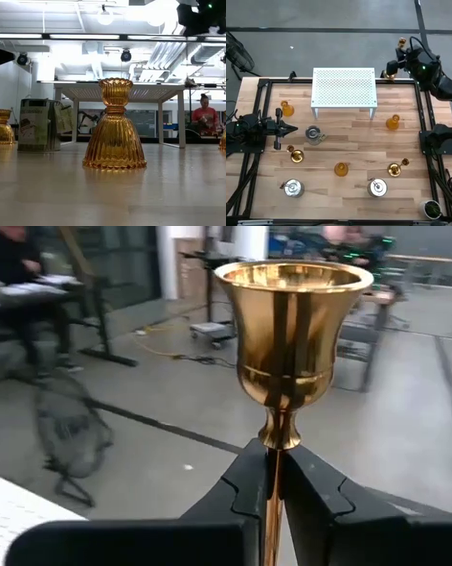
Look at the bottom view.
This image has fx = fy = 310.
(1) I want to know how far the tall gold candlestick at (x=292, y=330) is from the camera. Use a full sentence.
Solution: The estimated depth of the tall gold candlestick at (x=292, y=330) from the camera is 2.7 inches.
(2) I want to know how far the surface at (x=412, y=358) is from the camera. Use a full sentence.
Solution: The estimated depth of the surface at (x=412, y=358) from the camera is 133.8 inches.
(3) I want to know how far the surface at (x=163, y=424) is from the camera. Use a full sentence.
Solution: The estimated depth of the surface at (x=163, y=424) from the camera is 88.5 inches.
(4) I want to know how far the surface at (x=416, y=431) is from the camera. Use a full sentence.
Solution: The estimated depth of the surface at (x=416, y=431) from the camera is 85.6 inches.
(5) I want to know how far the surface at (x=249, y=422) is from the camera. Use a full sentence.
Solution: The estimated depth of the surface at (x=249, y=422) from the camera is 89.9 inches.
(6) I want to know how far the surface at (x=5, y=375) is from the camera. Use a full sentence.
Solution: The estimated depth of the surface at (x=5, y=375) from the camera is 116.8 inches.
